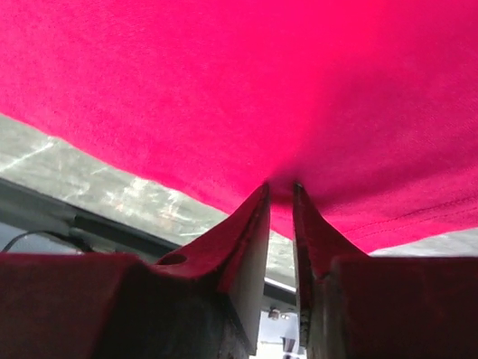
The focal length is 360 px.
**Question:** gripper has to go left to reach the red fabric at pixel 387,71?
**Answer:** no

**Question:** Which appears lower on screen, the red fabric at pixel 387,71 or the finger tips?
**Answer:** the finger tips

